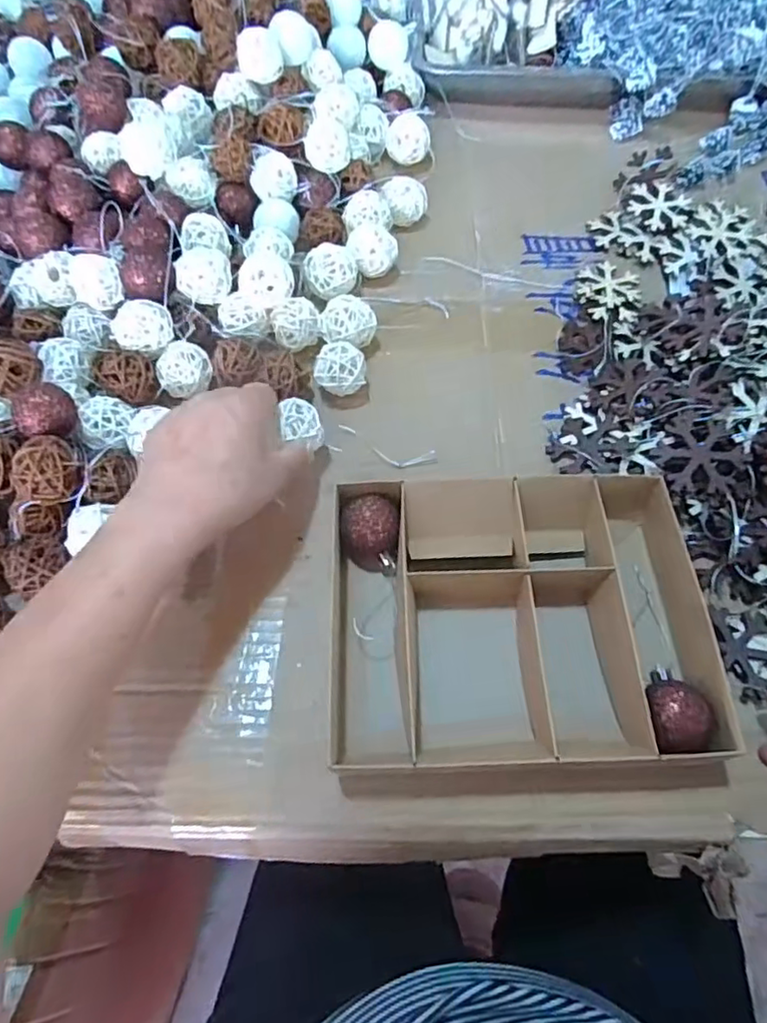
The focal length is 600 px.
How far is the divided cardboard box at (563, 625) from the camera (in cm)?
35.1
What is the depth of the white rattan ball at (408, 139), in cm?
56.8
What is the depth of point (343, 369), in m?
0.425
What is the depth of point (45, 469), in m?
0.352
